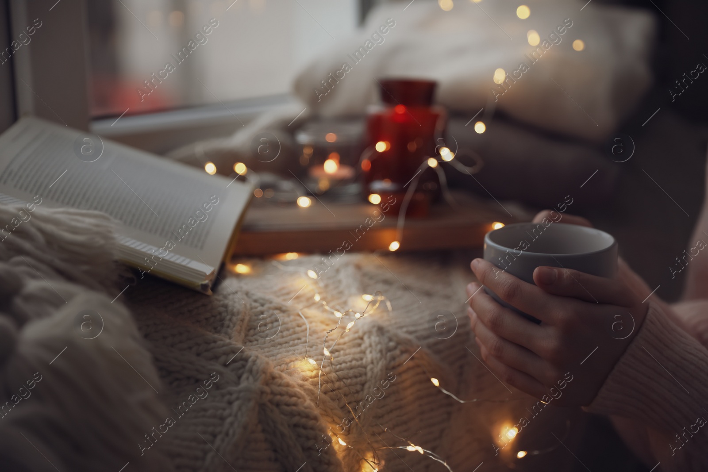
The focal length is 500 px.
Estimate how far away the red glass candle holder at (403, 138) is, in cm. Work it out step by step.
Edges: (410, 79), (394, 214)
Actual size ≈ 21.6 cm
Apparent size = √((410 - 394)² + (214 - 79)²) = 136 px
Distance = focal length · actual size / apparent size = 500 · 21.6 / 136 = 79.4 cm
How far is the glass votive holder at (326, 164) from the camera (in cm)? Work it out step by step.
Edges: (336, 120), (336, 200)
Actual size ≈ 14.4 cm
Apparent size = 200 - 120 = 80 px
Distance = focal length · actual size / apparent size = 500 · 14.4 / 80 = 90.0 cm
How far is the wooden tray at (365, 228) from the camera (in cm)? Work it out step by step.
Edges: (237, 235), (530, 217)
Actual size ≈ 39.7 cm
Apparent size = √((530 - 237)² + (235 - 217)²) = 294 px
Distance = focal length · actual size / apparent size = 500 · 39.7 / 294 = 67.5 cm
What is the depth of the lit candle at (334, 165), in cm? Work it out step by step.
Edges: (309, 168), (355, 171)
Actual size ≈ 8.4 cm
Apparent size = √((355 - 309)² + (171 - 168)²) = 46 px
Distance = focal length · actual size / apparent size = 500 · 8.4 / 46 = 91.3 cm
